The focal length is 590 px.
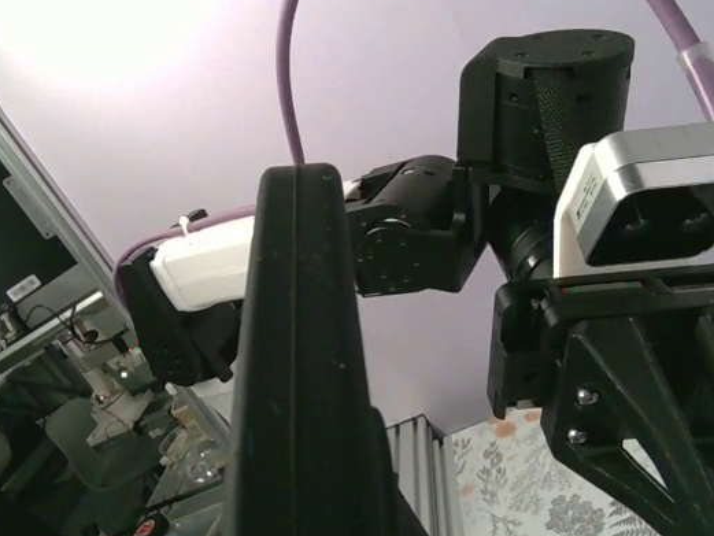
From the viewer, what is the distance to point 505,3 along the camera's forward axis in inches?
26.82

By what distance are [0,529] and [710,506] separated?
1546 millimetres

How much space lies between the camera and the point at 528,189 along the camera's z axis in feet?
0.931

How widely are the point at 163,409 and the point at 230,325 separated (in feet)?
3.339

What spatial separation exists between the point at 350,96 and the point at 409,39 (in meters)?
0.094

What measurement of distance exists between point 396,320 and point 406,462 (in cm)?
20.2

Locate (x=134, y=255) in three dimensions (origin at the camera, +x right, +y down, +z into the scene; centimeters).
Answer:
(-17.2, -1.0, 44.4)

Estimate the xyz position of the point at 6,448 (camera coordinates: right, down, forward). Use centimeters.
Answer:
(-120.1, 61.8, 189.5)

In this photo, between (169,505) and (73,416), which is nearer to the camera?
(169,505)

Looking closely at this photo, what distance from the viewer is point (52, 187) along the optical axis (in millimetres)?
803

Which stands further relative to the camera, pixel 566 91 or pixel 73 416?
pixel 73 416

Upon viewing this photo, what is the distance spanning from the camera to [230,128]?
754 millimetres

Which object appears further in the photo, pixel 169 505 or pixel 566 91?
pixel 169 505

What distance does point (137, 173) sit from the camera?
788 millimetres

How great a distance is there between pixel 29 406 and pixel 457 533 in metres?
3.618

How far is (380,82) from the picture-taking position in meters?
0.723

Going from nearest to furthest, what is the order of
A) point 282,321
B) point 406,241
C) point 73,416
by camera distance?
point 282,321, point 406,241, point 73,416

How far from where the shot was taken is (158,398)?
56.98 inches

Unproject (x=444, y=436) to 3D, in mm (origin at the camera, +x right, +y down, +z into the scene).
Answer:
(135, 263, 921)

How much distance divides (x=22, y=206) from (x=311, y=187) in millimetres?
971

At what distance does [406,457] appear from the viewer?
0.838 m

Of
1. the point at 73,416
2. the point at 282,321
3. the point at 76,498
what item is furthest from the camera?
the point at 76,498

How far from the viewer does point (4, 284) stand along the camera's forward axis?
890 millimetres
